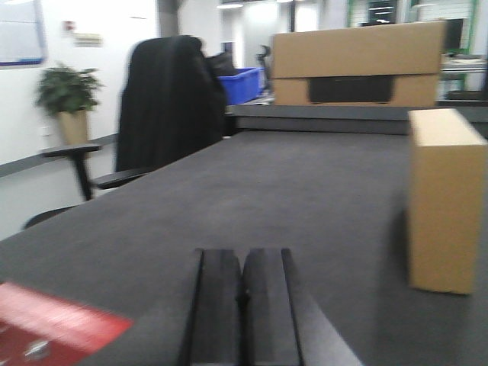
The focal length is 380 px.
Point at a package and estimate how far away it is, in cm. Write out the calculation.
Location: (377, 65)
Edge pixels: (273, 64), (441, 64)
Span in pixels = 441 - 273 = 168 px
True span ≈ 48.4 cm
Distance = focal length · true span / span in pixels = 380 · 48.4 / 168 = 109.5 cm
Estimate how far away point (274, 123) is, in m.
1.156
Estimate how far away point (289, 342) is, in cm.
7.2
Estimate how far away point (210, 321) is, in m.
0.081
